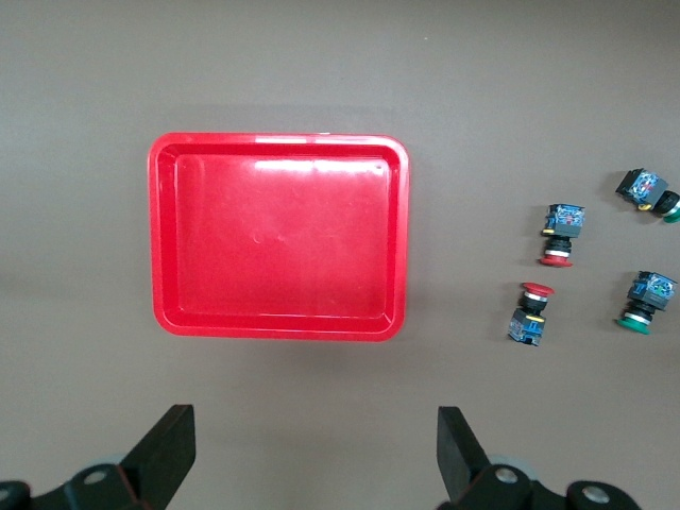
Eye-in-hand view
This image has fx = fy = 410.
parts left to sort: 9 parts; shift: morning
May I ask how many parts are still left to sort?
There are 9 parts left to sort.

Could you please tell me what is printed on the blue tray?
The tray is actually red rather than blue, and no printing is apparent on it.

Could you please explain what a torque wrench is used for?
A torque wrench is used to tighten a bolt or nut to a specific torque.

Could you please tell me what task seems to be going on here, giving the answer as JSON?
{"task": "possibly sorting or placing small parts into a container", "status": "apparently not started"}

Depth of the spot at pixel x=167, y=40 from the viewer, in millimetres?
524

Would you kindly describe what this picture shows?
An empty red tray lies on a plain grey surface with four small parts with red or green ends to its right, and two dark gripper fingers are visible along the bottom edge.

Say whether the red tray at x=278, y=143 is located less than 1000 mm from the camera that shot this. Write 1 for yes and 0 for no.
1

